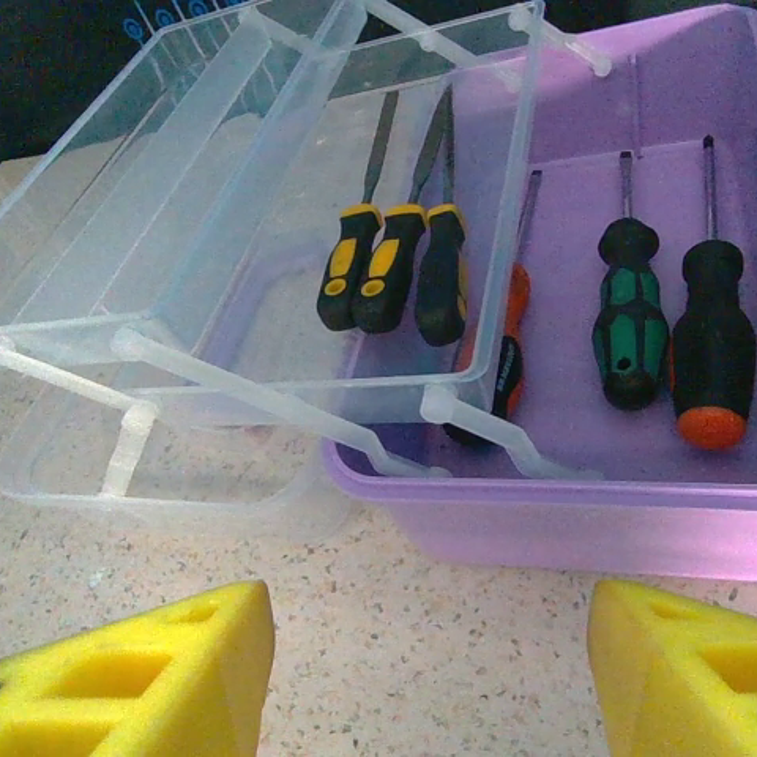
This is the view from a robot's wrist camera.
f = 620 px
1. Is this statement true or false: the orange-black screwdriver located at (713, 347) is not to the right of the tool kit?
False
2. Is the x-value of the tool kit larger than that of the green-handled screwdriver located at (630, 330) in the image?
No
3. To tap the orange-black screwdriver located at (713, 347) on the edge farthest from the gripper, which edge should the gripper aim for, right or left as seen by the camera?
Right
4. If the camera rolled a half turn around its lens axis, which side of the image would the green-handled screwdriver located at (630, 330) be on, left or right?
Left
